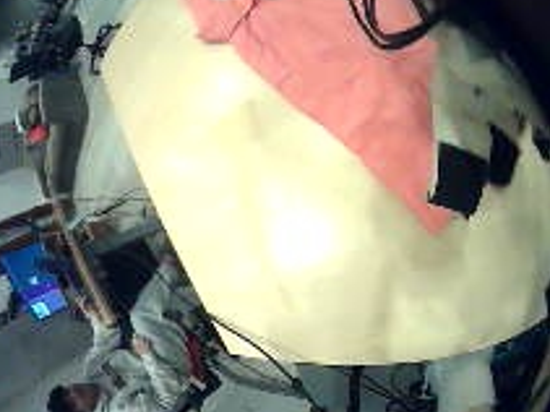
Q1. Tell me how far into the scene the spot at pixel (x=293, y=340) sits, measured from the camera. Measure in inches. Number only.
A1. 10.1

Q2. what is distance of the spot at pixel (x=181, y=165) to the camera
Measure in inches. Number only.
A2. 11.1

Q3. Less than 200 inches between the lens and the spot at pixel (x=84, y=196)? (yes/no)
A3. Yes

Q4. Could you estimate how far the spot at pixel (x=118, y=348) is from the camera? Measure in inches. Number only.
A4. 28.7

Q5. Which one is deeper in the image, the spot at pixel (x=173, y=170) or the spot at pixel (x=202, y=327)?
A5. spot at pixel (x=202, y=327)

